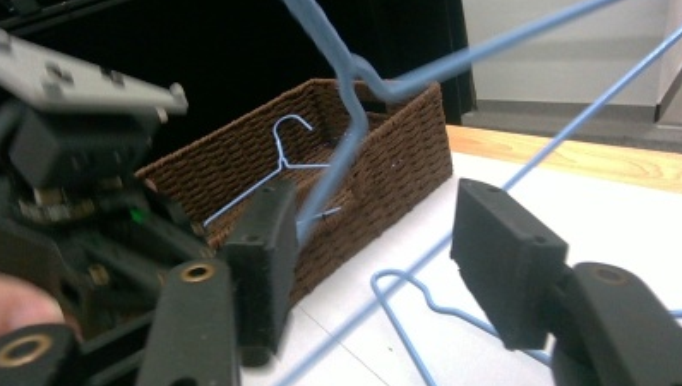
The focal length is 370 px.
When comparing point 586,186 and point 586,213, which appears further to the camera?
point 586,186

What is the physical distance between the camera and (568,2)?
55.38 inches

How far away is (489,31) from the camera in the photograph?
5.446 feet

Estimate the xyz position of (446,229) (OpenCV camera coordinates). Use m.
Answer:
(0.111, 0.038, 0.393)

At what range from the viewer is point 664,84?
1.392 metres

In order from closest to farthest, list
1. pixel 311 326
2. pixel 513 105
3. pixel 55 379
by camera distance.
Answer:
pixel 55 379 < pixel 311 326 < pixel 513 105

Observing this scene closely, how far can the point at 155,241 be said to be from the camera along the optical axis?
17.6 centimetres

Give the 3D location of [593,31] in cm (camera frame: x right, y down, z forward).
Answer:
(97.7, -62.3, 142.0)

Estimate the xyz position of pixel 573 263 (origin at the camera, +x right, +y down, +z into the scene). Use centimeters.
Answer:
(19.4, 5.9, 30.9)

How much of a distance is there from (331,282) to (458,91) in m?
1.592

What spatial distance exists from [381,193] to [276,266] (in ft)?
1.100

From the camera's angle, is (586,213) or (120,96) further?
(586,213)

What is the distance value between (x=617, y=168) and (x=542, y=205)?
0.381ft

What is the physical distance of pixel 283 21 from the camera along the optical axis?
4.198 ft

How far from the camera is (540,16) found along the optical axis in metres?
1.492

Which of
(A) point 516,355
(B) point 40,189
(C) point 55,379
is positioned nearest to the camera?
(C) point 55,379

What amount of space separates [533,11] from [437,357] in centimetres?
165.1

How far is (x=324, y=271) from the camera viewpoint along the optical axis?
0.384 meters

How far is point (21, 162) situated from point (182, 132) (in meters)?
1.098

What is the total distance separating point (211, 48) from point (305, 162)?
747 mm

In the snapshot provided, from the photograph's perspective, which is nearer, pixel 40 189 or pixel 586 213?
pixel 40 189

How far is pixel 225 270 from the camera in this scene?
6.8cm

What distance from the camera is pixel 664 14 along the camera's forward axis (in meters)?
1.268
